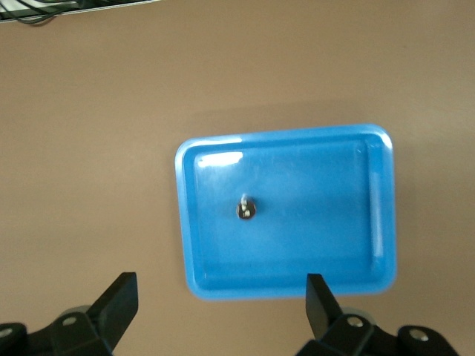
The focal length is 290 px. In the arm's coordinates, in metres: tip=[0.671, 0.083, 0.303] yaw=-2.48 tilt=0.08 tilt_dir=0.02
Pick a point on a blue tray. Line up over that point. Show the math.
Blue tray: at (319, 185)
Going straight down, the gripper lands at: (245, 215)
Offset right in the picture ≈ 0.119 m
Offset up in the picture ≈ 0.042 m
Picture right, in the arm's axes = (cos(yaw), sin(yaw)) = (cos(-2.48), sin(-2.48)) = (-0.789, -0.614)
Picture up, in the arm's axes = (-sin(yaw), cos(yaw)) = (0.614, -0.789)
Move = offset right · picture right + offset up · picture up = 0.119 · (-0.789, -0.614) + 0.042 · (0.614, -0.789) = (-0.068, -0.106) m
New position = tip + move = (0.671, 0.083) + (-0.068, -0.106) = (0.603, -0.023) m
Distance to move = √((-0.068)² + (-0.106)²) = 0.126 m
Lined up already (within 0.02 m)? 0.126 ≥ 0.02, so no
